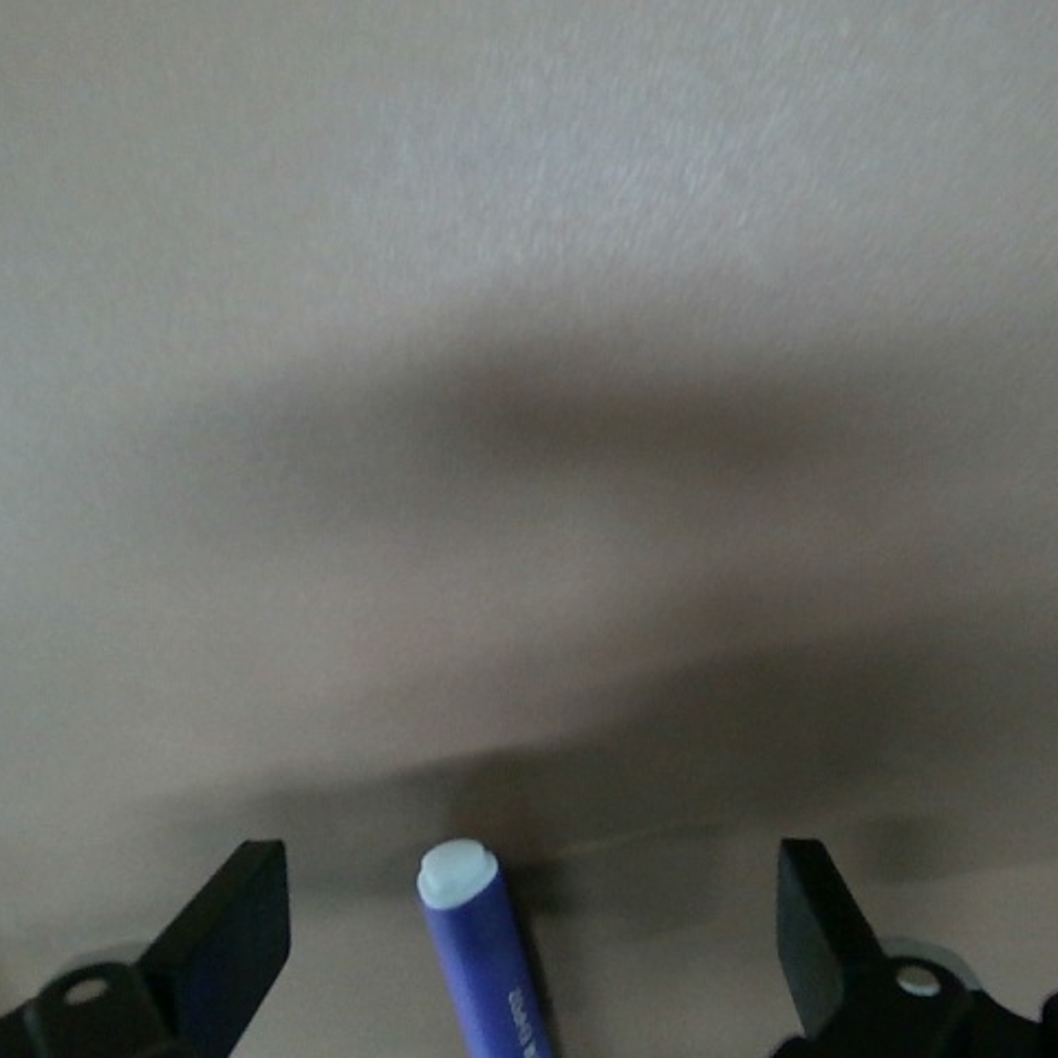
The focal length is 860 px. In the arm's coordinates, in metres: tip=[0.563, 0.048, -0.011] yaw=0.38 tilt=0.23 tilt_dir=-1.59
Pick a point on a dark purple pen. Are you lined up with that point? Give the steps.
Dark purple pen: at (483, 951)
Going straight down, the gripper lands at: (532, 861)
Gap right in the image ≈ -0.008 m
Gap up in the image ≈ -0.009 m
Image right, in the arm's axes = (cos(yaw), sin(yaw)) = (cos(0.38), sin(0.38)) = (0.929, 0.371)
Image up, in the arm's axes = (-sin(yaw), cos(yaw)) = (-0.371, 0.929)
Move = gap right · image right + gap up · image up = -0.008 · (0.929, 0.371) + (-0.009) · (-0.371, 0.929) = (-0.004, -0.011) m
New position = tip + move = (0.563, 0.048) + (-0.004, -0.011) = (0.559, 0.037) m
Length of the move = √((-0.004)² + (-0.011)²) = 0.012 m
Lined up (within 0.02 m)? 0.012 < 0.02, so yes
